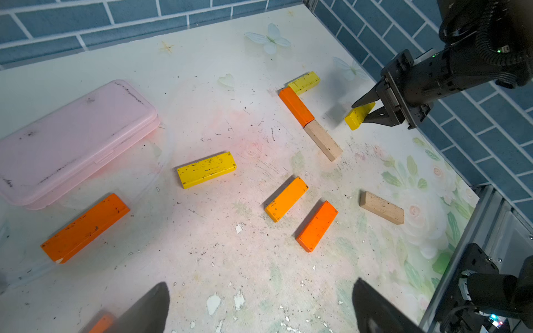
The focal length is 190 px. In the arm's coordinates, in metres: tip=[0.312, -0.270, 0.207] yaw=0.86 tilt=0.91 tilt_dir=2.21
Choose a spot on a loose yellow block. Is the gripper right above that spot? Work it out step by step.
Loose yellow block: at (206, 170)
Going straight down, the gripper lands at: (224, 271)
Offset right in the image ≈ -0.039 m
Offset up in the image ≈ 0.137 m
Image right, in the arm's axes = (cos(yaw), sin(yaw)) = (cos(0.86), sin(0.86)) = (0.652, 0.758)
Image up, in the arm's axes = (-sin(yaw), cos(yaw)) = (-0.758, 0.652)
Move = offset right · image right + offset up · image up = -0.039 · (0.652, 0.758) + 0.137 · (-0.758, 0.652) = (-0.129, 0.060) m
New position = tip + move = (0.312, -0.270) + (-0.129, 0.060) = (0.183, -0.210) m
Distance to move = √((-0.129)² + 0.060²) = 0.142 m
Lined up (within 0.02 m)? 0.142 ≥ 0.02, so no
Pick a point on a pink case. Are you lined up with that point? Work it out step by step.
Pink case: at (75, 138)
Going straight down, the gripper lands at: (224, 271)
Offset right in the image ≈ -0.210 m
Offset up in the image ≈ 0.155 m
Image right, in the arm's axes = (cos(yaw), sin(yaw)) = (cos(0.86), sin(0.86)) = (0.652, 0.758)
Image up, in the arm's axes = (-sin(yaw), cos(yaw)) = (-0.758, 0.652)
Move = offset right · image right + offset up · image up = -0.210 · (0.652, 0.758) + 0.155 · (-0.758, 0.652) = (-0.254, -0.058) m
New position = tip + move = (0.312, -0.270) + (-0.254, -0.058) = (0.058, -0.328) m
Distance to move = √((-0.254)² + (-0.058)²) = 0.261 m
Lined up (within 0.02 m)? 0.261 ≥ 0.02, so no
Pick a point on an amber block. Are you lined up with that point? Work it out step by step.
Amber block: at (285, 199)
Going straight down, the gripper lands at: (224, 271)
Offset right in the image ≈ 0.093 m
Offset up in the image ≈ 0.102 m
Image right, in the arm's axes = (cos(yaw), sin(yaw)) = (cos(0.86), sin(0.86)) = (0.652, 0.758)
Image up, in the arm's axes = (-sin(yaw), cos(yaw)) = (-0.758, 0.652)
Move = offset right · image right + offset up · image up = 0.093 · (0.652, 0.758) + 0.102 · (-0.758, 0.652) = (-0.017, 0.137) m
New position = tip + move = (0.312, -0.270) + (-0.017, 0.137) = (0.295, -0.133) m
Distance to move = √((-0.017)² + 0.137²) = 0.138 m
Lined up (within 0.02 m)? 0.138 ≥ 0.02, so no
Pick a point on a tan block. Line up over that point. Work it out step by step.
Tan block: at (322, 140)
Going straight down, the gripper lands at: (224, 271)
Offset right in the image ≈ 0.177 m
Offset up in the image ≈ 0.220 m
Image right, in the arm's axes = (cos(yaw), sin(yaw)) = (cos(0.86), sin(0.86)) = (0.652, 0.758)
Image up, in the arm's axes = (-sin(yaw), cos(yaw)) = (-0.758, 0.652)
Move = offset right · image right + offset up · image up = 0.177 · (0.652, 0.758) + 0.220 · (-0.758, 0.652) = (-0.051, 0.278) m
New position = tip + move = (0.312, -0.270) + (-0.051, 0.278) = (0.261, 0.008) m
Distance to move = √((-0.051)² + 0.278²) = 0.283 m
Already lined up (within 0.02 m)? 0.283 ≥ 0.02, so no
